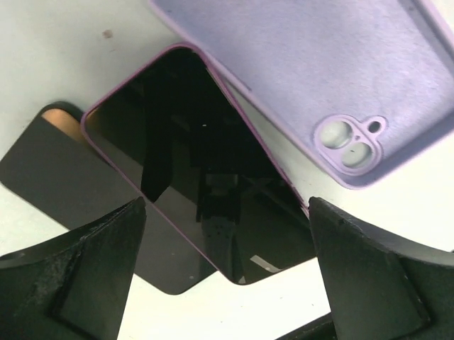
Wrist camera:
### Along the approach direction, how far is the empty lilac case near x=306, y=63 past the fingertips? A rough figure will do. Say it as you would aloud.
four centimetres

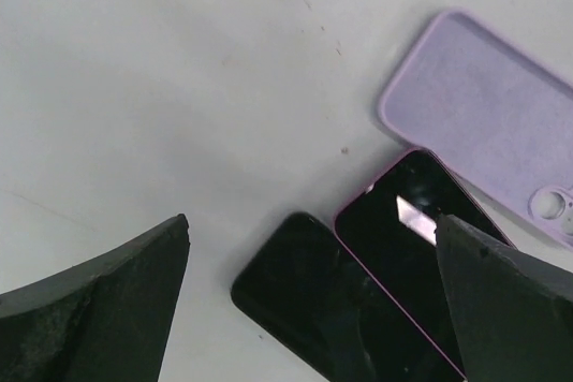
### Along the approach direction, how far is the lilac phone case near x=516, y=123 past the fingertips? A rough figure will do. Say it as you would aloud.
nine centimetres

